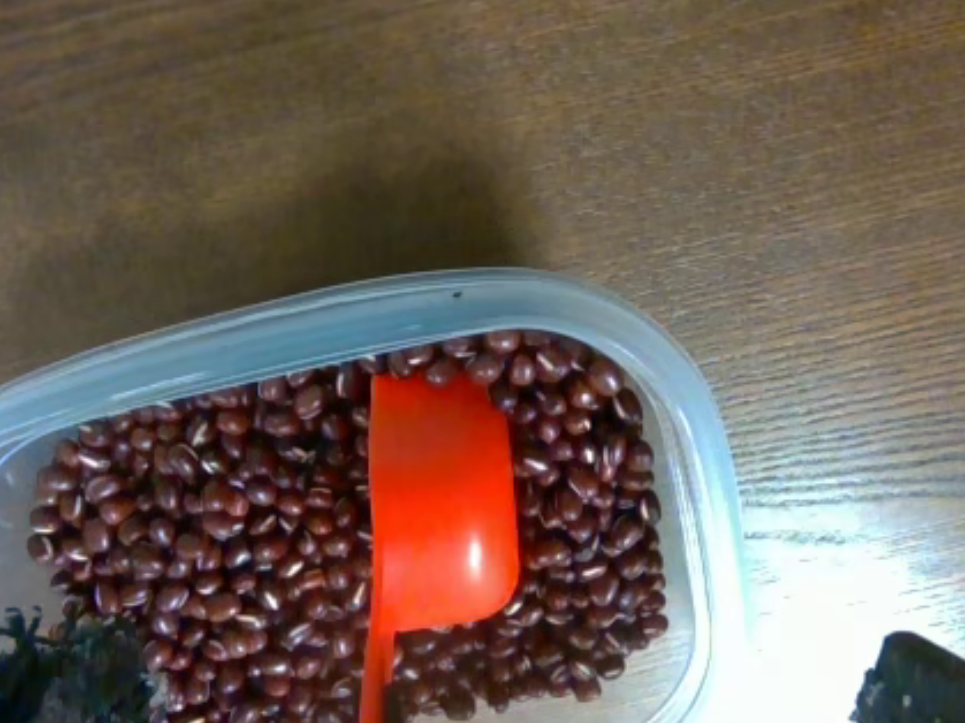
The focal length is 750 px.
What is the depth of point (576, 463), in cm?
16.1
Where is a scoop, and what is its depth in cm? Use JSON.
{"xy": [443, 514], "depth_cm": 14.4}
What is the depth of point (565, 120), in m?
0.194
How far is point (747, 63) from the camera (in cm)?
19.2
